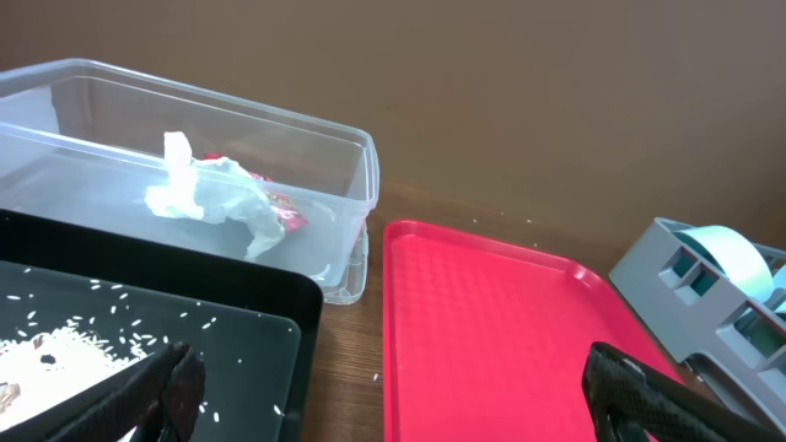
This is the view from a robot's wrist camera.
(1) How far apart are the fingertips and the black tray at [243, 289]?
A) 0.245 m
B) 0.159 m
C) 0.585 m
D) 0.379 m
Solution: A
